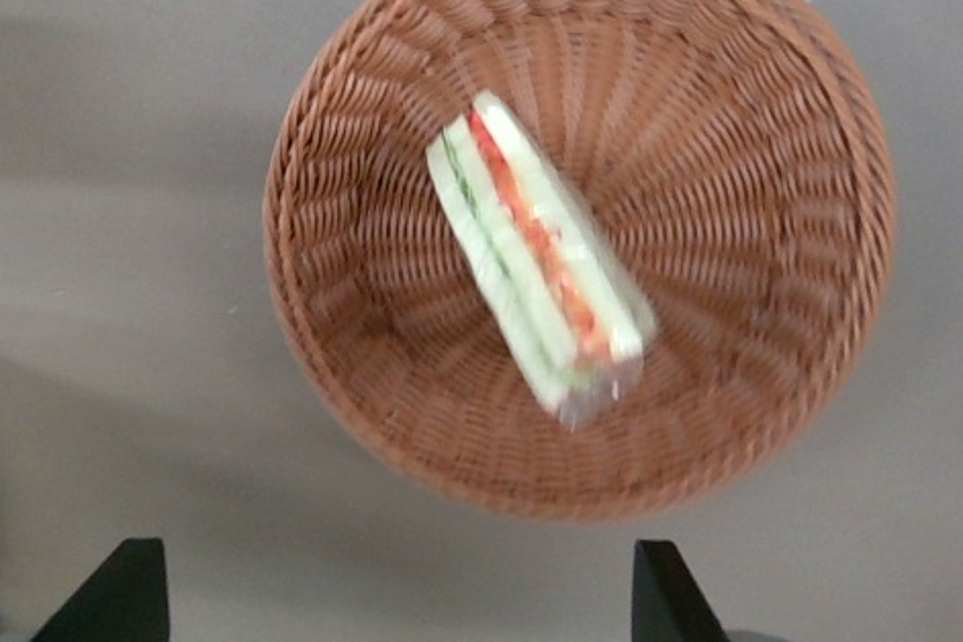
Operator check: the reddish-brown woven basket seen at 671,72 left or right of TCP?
right
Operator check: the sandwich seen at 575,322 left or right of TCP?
right
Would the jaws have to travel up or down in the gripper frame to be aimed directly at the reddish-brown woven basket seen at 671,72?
up
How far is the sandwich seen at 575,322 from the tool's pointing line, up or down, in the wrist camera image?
up: 0.7 in
